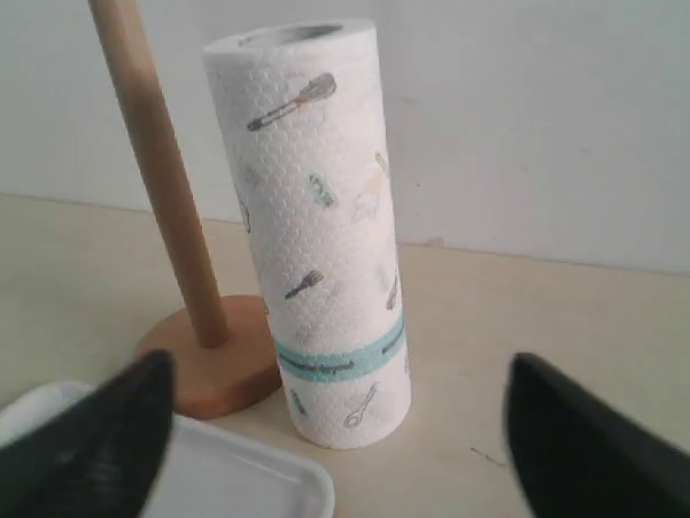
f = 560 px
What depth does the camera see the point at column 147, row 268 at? I'd estimate 60.8 centimetres.
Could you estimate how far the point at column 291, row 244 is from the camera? It's about 28.2 centimetres away.
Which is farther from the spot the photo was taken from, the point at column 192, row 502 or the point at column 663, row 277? Looks like the point at column 663, row 277.
